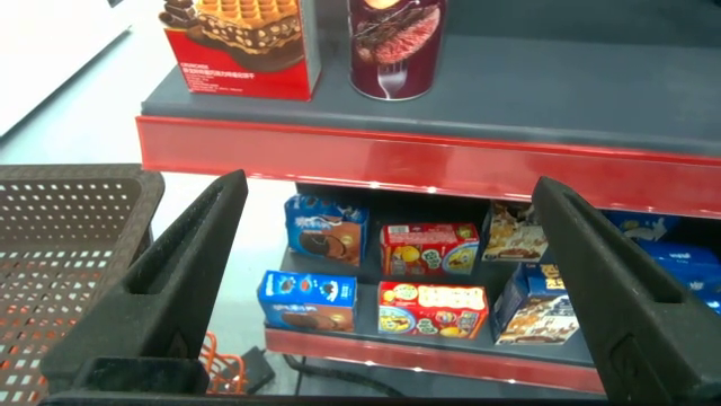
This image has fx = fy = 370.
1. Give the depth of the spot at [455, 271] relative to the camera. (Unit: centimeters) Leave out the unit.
61.5
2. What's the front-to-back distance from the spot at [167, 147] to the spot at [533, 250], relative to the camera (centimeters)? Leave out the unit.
33.8
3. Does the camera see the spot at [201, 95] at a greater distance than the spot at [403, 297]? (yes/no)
No
